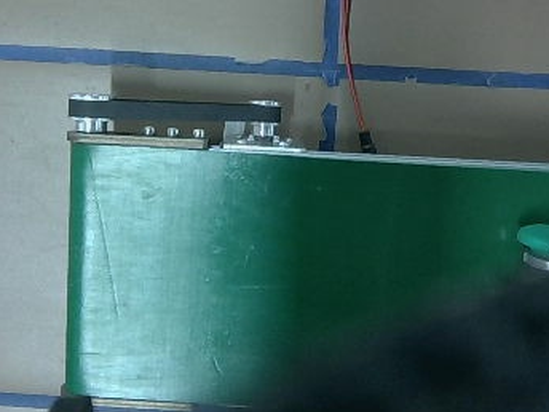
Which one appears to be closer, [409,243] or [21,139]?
[409,243]

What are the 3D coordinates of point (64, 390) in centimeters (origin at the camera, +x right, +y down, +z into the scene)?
(-12.8, 11.2, 46.0)

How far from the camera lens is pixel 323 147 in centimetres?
48.7

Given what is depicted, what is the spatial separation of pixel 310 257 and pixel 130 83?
0.548 ft

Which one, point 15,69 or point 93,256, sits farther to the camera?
point 15,69

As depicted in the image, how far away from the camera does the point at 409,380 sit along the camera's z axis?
0.173m

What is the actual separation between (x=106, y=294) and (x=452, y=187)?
20.6 centimetres

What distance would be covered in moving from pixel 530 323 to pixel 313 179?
23.6 cm

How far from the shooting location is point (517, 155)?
1.613 ft

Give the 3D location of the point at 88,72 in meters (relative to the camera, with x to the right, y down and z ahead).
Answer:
(-0.122, -0.087, 0.477)

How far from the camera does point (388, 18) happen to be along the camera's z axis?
47.3 centimetres

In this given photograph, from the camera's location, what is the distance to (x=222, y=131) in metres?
0.439

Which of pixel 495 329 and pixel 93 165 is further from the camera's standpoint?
pixel 93 165

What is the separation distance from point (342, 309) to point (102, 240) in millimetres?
142

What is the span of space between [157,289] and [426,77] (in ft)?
0.718

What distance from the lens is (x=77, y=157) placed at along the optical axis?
417 mm

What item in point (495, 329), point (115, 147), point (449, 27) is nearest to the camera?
point (495, 329)

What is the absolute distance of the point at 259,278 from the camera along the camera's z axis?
428 mm

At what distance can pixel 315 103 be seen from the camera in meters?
0.482

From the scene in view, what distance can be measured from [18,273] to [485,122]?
32.9 cm

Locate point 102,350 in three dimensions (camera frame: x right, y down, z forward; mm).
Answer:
(-99, 83, 435)

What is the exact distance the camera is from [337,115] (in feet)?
1.588

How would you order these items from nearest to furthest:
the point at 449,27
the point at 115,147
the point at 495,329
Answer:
the point at 495,329
the point at 115,147
the point at 449,27
